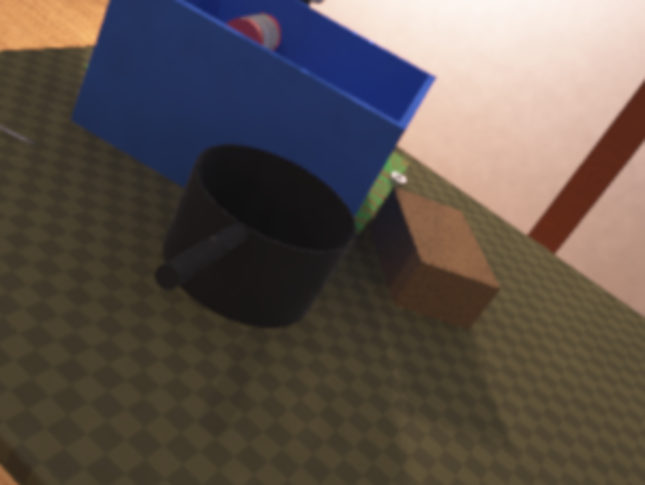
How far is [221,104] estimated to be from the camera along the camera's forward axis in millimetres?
900

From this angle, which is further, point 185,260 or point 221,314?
point 221,314

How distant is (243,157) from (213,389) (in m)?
0.31

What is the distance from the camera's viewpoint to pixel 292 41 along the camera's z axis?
1.14 m

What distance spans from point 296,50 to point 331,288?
0.42 meters

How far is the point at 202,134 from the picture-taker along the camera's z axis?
0.92m

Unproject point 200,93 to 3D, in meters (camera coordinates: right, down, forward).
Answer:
(-0.154, -0.188, 0.902)

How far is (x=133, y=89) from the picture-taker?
92.3 cm

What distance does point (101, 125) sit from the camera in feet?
3.14

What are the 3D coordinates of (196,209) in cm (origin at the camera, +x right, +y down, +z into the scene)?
(-13.4, -3.5, 76.4)

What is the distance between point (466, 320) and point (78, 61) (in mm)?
711

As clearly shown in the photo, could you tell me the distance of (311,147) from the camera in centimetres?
89.3

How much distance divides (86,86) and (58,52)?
8.84 inches

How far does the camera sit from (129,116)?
3.088ft

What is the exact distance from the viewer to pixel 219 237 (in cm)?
67.6

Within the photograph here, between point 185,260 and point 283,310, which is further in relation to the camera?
point 283,310
